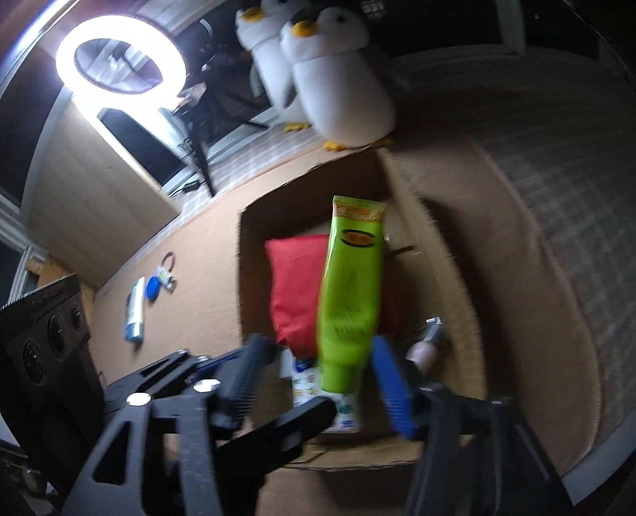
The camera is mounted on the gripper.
**How about the green hand-cream tube at (x=352, y=280), does it exceed 70 millimeters across? Yes or no?**
No.

**What's the depth to the green hand-cream tube at (x=352, y=280)? Answer in mm.**
164 millimeters.

**Judging from the image, how far is the cardboard box at (x=422, y=276) from the green hand-cream tube at (x=352, y=280)? Answer in mm.**
88 millimeters.

